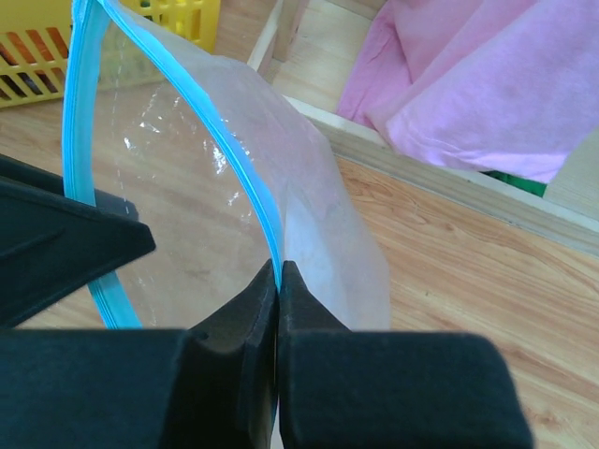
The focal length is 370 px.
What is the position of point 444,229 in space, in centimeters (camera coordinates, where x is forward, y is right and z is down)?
(43.8, 17.7, 0.9)

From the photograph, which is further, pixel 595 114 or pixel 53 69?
pixel 53 69

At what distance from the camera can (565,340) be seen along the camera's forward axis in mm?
424

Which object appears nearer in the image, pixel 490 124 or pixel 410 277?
pixel 490 124

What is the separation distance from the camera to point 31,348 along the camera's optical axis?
0.106 ft

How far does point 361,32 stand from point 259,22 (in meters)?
0.14

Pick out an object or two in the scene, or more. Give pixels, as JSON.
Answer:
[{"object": "zipper", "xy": [245, 168]}]

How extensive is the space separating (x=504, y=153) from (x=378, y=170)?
21.8 centimetres

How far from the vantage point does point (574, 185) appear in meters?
0.49

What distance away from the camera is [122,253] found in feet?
0.49

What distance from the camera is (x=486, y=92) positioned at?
190 mm

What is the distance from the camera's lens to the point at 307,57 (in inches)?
18.46

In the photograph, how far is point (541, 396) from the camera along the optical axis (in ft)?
1.31

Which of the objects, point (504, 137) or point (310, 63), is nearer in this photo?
point (504, 137)

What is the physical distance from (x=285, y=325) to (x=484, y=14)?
253 mm

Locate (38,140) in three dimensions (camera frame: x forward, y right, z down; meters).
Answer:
(0.379, -0.272, -0.086)

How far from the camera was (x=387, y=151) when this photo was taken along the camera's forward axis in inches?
15.75

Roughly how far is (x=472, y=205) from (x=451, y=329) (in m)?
0.15
